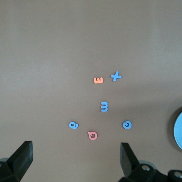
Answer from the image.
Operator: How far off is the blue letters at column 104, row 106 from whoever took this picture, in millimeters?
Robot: Approximately 567 millimeters
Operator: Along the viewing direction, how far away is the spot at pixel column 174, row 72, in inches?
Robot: Approximately 22.4 inches
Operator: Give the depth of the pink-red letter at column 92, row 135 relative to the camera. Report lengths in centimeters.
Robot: Approximately 57.6 centimeters
